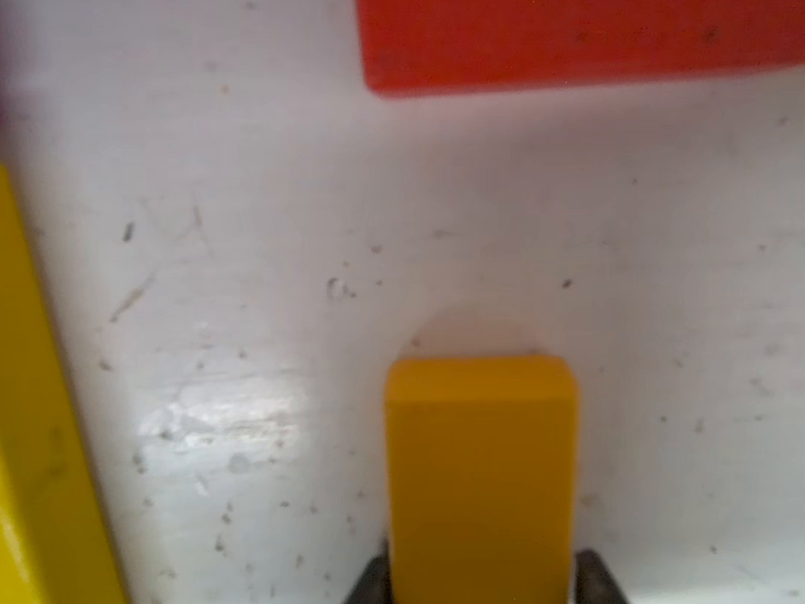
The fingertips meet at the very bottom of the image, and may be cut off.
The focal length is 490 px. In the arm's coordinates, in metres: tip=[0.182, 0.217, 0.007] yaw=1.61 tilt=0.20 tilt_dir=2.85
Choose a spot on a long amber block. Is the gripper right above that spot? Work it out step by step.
Long amber block: pixel (479, 470)
Where the gripper would land: (475, 580)
Error right in the image ≈ -0.001 m
Error up in the image ≈ 0.032 m
Image right, in the arm's axes = (cos(yaw), sin(yaw)) = (cos(1.61), sin(1.61)) = (-0.039, 0.999)
Image up, in the arm's axes = (-sin(yaw), cos(yaw)) = (-0.999, -0.039)
Move = error right × image right + error up × image up = -0.001 × (-0.039, 0.999) + 0.032 × (-0.999, -0.039) = (-0.032, -0.002) m
Target = tip + move = (0.182, 0.217) + (-0.032, -0.002) = (0.150, 0.215) m
Length of the move = √((-0.032)² + (-0.002)²) = 0.032 m
Lined up (within 0.02 m)? 0.032 ≥ 0.02, so no
